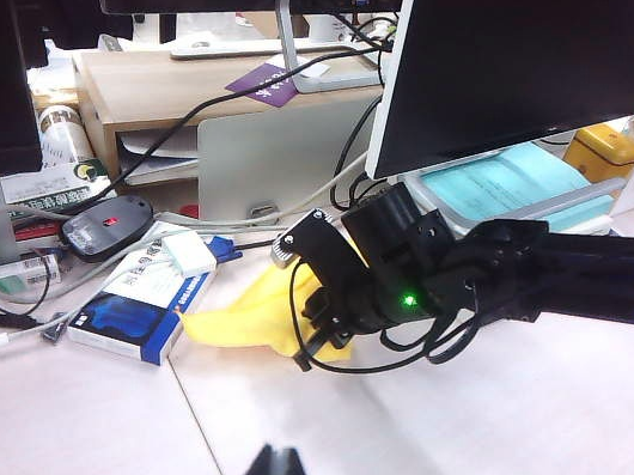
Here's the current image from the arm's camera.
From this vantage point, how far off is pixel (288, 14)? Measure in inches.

I'd estimate 29.7in.

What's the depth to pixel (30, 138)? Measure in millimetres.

Approximately 321mm.

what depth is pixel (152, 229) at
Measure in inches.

Its depth is about 26.1in.

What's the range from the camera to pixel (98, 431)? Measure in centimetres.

Roughly 48.5cm.

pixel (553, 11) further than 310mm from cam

yes

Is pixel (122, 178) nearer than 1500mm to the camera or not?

yes

